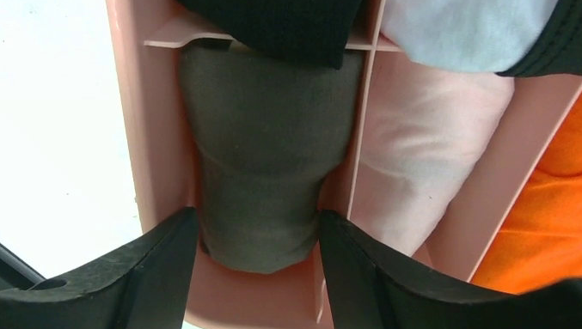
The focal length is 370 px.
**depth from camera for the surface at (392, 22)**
Approximately 3.9 in.

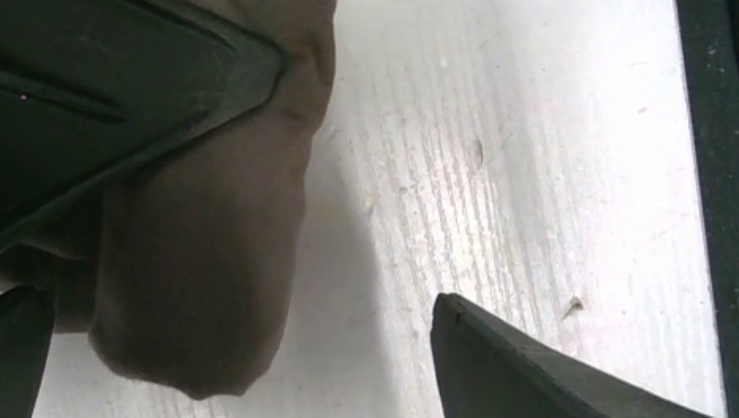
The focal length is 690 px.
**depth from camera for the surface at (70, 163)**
Approximately 4.5 in.

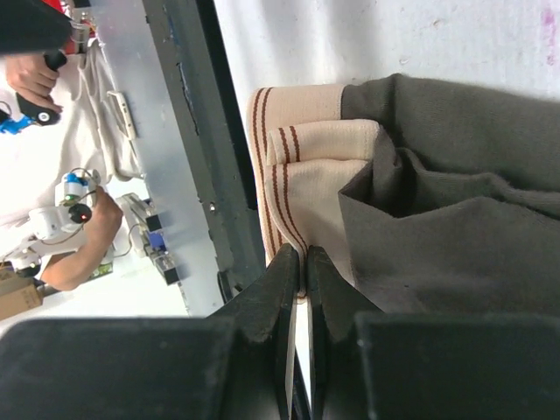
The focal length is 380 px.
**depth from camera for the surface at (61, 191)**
Approximately 39.5 in.

